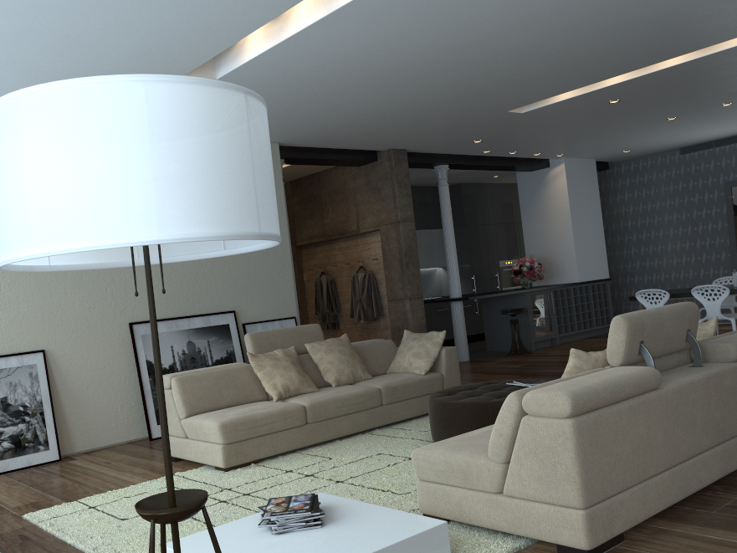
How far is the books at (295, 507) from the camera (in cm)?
342.0
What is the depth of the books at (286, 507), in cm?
341.8
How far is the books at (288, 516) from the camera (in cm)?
341.8
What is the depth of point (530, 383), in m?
5.536
